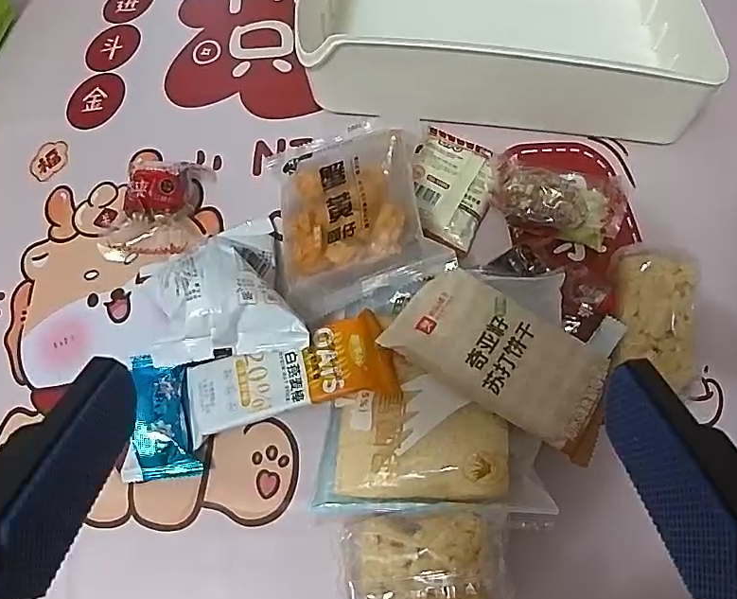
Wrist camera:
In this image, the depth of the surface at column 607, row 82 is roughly 34 cm.
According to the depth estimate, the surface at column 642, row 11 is 46 cm from the camera.
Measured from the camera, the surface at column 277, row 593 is 29 cm away.
